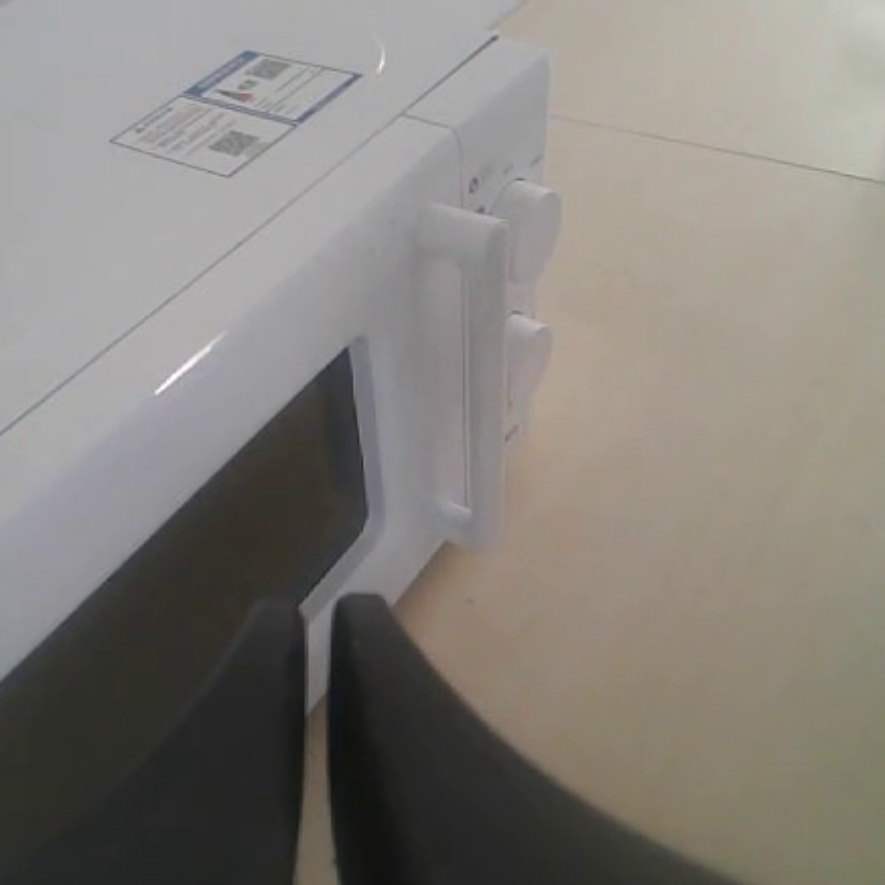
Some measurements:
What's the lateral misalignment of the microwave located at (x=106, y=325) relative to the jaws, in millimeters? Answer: Estimate: 70 mm to the left.
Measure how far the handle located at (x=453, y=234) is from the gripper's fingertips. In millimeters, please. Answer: Around 292 mm to the handle located at (x=453, y=234).
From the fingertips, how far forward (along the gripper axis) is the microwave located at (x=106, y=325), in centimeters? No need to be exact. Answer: That'd be 22 cm.
